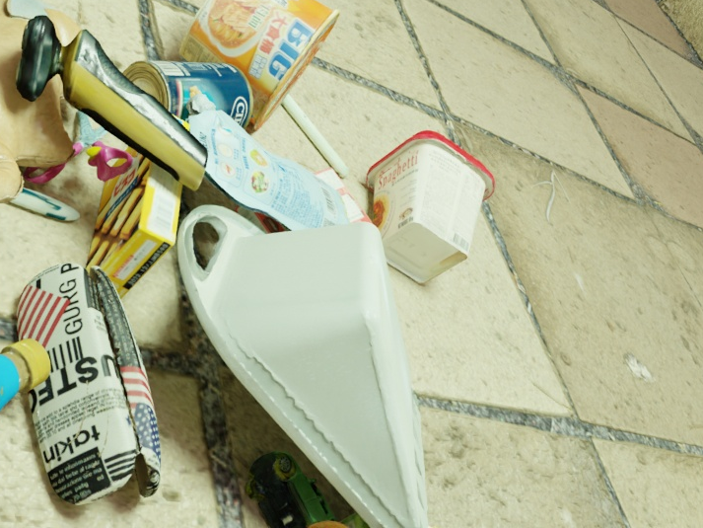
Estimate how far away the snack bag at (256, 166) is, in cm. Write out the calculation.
Edge pixels: (193, 109), (350, 221)
True size parallel to the image plane: about 17.0 cm
Apparent size = sqrt((350 - 193)^2 + (221 - 109)^2) = 193 px
Focal length: about 900 px
Depth = focal length * true size / apparent size = 900 * 17.0 / 193 = 79.3 cm
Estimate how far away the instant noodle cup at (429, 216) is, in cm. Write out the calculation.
Edge pixels: (384, 254), (492, 174)
True size parallel to the image plane: about 14.3 cm
Apparent size = sqrt((492 - 384)^2 + (254 - 174)^2) = 134 px
Depth = focal length * true size / apparent size = 900 * 14.3 / 134 = 96.0 cm
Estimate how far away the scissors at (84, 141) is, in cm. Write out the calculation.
Edge pixels: (26, 181), (90, 118)
True size parallel to the image plane: about 7.3 cm
Apparent size = sqrt((90 - 26)^2 + (181 - 118)^2) = 90 px
Depth = focal length * true size / apparent size = 900 * 7.3 / 90 = 73.0 cm
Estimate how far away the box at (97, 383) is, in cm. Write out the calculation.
Edge pixels: (58, 265), (110, 494)
True size parallel to the image plane: about 15.8 cm
Apparent size = sqrt((110 - 58)^2 + (494 - 265)^2) = 235 px
Depth = focal length * true size / apparent size = 900 * 15.8 / 235 = 60.5 cm
